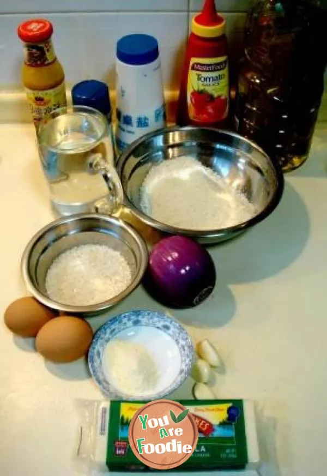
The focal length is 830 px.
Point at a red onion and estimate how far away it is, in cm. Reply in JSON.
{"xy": [180, 272], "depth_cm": 91.3}
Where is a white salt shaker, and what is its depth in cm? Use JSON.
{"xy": [138, 88], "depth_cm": 102.4}
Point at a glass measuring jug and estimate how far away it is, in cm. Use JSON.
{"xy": [79, 161], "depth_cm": 101.6}
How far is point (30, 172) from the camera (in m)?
1.101
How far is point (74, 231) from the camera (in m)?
0.989
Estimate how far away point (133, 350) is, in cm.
89.5
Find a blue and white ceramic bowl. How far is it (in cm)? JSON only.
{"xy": [155, 344], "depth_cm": 90.4}
